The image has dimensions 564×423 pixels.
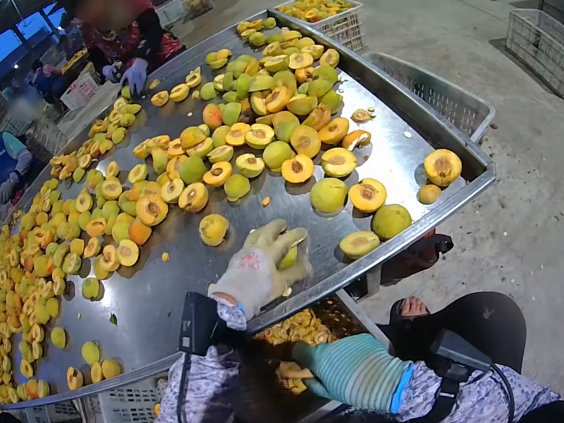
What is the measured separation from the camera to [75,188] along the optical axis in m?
0.86

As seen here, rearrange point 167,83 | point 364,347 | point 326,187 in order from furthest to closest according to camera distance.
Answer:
point 167,83 → point 326,187 → point 364,347

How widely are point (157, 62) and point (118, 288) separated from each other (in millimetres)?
1058

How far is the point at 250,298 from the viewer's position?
0.34 m

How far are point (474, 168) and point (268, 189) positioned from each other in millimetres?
385

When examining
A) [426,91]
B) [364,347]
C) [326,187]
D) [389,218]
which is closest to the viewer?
[364,347]

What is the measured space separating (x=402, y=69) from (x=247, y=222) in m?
0.79

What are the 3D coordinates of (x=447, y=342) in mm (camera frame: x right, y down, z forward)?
(165, 136, 225)

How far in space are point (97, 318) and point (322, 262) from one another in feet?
1.78

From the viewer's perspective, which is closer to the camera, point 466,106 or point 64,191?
point 466,106

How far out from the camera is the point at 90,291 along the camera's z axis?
541mm

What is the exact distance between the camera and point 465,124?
0.74 meters

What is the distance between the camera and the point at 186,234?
55.1 cm

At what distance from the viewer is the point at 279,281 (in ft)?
1.25

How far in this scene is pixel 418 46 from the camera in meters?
1.22

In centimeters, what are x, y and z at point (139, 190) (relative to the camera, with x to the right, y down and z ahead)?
(-34.0, -4.8, 59.8)

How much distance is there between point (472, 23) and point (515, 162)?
4.326ft

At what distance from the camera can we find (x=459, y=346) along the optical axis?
0.715ft

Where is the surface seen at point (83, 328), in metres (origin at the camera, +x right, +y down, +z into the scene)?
(-0.505, 0.294, 0.525)

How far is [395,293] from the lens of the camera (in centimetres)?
74.0

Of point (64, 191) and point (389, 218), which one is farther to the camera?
point (64, 191)

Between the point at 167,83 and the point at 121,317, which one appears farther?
the point at 167,83

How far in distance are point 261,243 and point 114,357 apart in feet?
1.44
